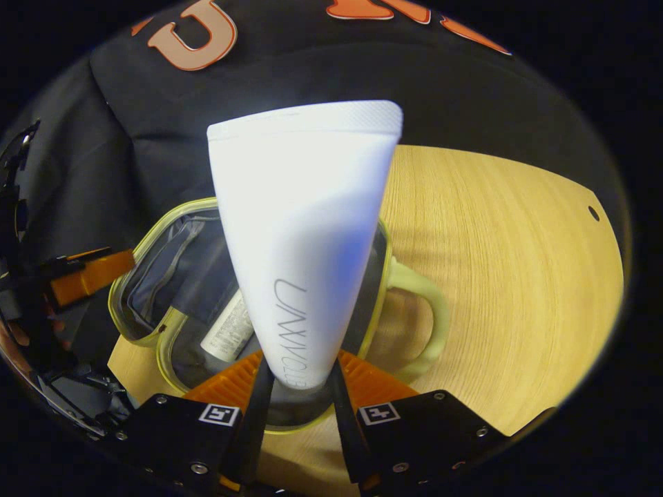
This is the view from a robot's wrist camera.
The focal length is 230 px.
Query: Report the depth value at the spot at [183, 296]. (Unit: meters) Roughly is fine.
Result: approx. 0.21 m
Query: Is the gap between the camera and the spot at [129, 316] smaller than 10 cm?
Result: no
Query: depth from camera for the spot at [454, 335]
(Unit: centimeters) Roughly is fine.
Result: approx. 21 cm
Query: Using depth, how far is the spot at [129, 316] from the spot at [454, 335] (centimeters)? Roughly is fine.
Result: approx. 47 cm
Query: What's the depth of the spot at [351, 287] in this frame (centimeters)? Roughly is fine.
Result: approx. 7 cm
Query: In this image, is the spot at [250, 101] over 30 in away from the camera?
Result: no
